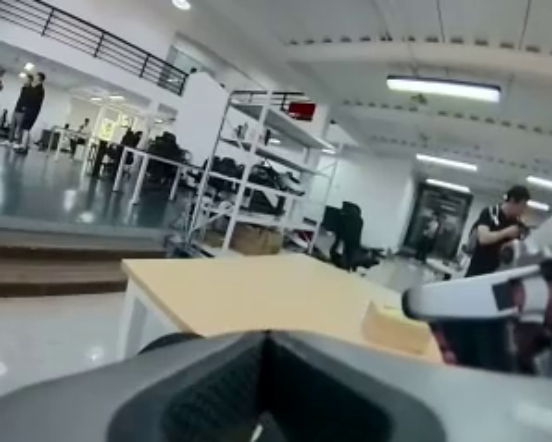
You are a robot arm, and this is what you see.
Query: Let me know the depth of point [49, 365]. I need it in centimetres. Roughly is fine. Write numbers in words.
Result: one hundred one centimetres
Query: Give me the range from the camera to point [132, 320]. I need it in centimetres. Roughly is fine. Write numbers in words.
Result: seventy-two centimetres
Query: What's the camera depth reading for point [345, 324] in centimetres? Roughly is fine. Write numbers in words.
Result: seventy-eight centimetres
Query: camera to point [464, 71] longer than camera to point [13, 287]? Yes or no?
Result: yes
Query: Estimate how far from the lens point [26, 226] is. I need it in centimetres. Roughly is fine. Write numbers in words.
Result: one hundred seventy-three centimetres
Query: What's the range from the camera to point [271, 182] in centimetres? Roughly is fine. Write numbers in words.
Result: three hundred twenty-three centimetres
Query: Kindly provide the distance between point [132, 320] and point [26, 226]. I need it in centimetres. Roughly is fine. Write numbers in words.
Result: one hundred eighty-five centimetres
